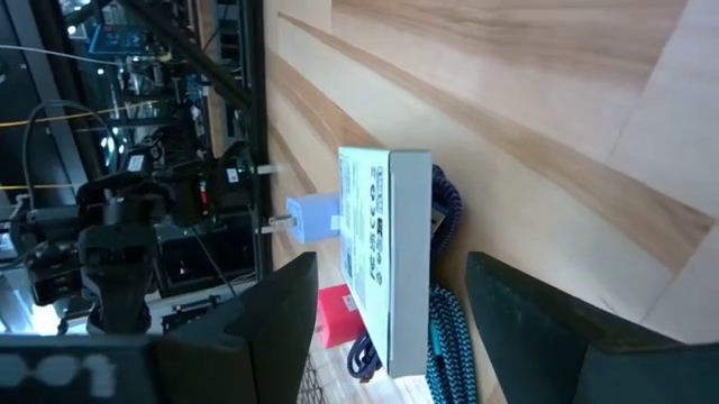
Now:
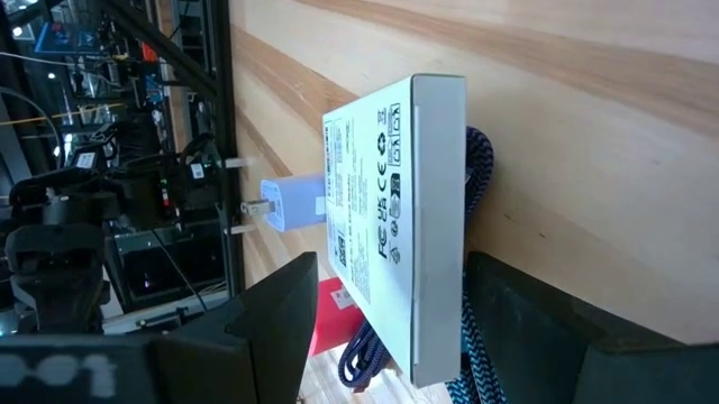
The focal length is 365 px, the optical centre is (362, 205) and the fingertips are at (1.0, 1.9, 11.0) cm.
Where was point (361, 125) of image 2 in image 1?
[361, 171]
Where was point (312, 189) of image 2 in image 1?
[329, 208]
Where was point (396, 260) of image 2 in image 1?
[379, 283]
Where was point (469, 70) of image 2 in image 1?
[448, 130]
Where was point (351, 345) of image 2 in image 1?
[357, 342]
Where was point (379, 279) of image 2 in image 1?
[370, 294]
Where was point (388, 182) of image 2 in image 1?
[375, 222]
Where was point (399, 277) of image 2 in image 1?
[381, 296]
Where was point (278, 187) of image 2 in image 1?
[299, 206]
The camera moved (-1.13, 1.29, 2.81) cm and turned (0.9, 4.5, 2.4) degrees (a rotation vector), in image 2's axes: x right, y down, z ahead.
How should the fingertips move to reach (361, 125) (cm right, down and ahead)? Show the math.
Same point in image 1: (361, 171)
Lens distortion: small
With the camera's turn undone = (361, 171) rotated by (-0.9, -4.5, -2.4) degrees = (331, 177)
Disparity in y = 177 - 125 = 52 px
Pixels from centre = 177 - 205 = -28 px
Depth = (focal length × move down - pixels from centre × move ahead) / disparity = (365 × 1.29 - (-28) × 2.81) / 52 = (470.85 - (-78.68)) / 52 = 549.53 / 52 = 10.6 cm
Right of the camera = (x - centre x) × depth / focal length = (361 - 362) × 10.6 / 365 = 0.0 cm
Down from the camera = (y - centre y) × depth / focal length = (125 - 205) × 10.6 / 365 = -2.3 cm
From the fingertips = (right, down, depth) - fingertips = (0.0, -2.3, 10.6) - (1.0, 1.9, 11.0) = (-1.0, -4.2, -0.4) cm
Between the fingers? no
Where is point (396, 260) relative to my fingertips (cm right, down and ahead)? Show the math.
Same point in image 1: (379, 283)
Lens distortion: small
With the camera's turn undone = (379, 283) rotated by (-0.9, -4.5, -2.4) degrees = (354, 289)
Disparity in x = 354 - 396 = -42 px
Pixels from centre = 354 - 362 = -8 px
Depth = (focal length × move right - pixels from centre × move ahead) / disparity = (365 × (-1.13) - (-8) × 2.81) / (-42) = (-412.45 - (-22.48)) / (-42) = -389.97 / (-42) = 9.3 cm
Right of the camera = (x - centre x) × depth / focal length = (396 - 362) × 9.3 / 365 = 0.9 cm
Down from the camera = (y - centre y) × depth / focal length = (260 - 205) × 9.3 / 365 = 1.4 cm
From the fingertips = (right, down, depth) - fingertips = (0.9, 1.4, 9.3) - (1.0, 1.9, 11.0) = (-0.1, -0.5, -1.7) cm
Between the fingers? maybe
